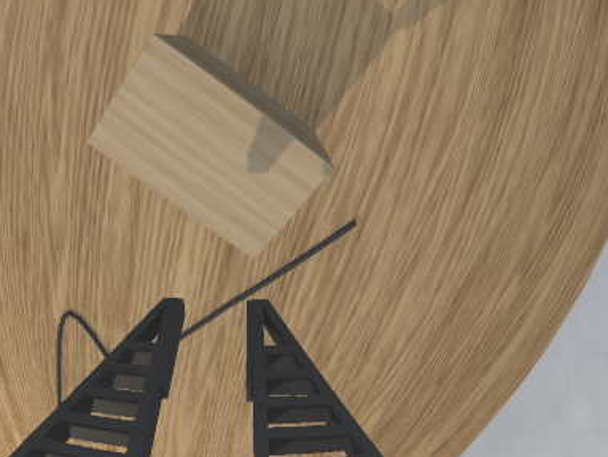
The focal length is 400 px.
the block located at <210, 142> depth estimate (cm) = 12.3
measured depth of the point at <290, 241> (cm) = 20.6
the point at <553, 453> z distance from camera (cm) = 43.3
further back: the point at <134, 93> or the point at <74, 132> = point at <74, 132>
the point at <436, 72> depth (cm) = 17.3
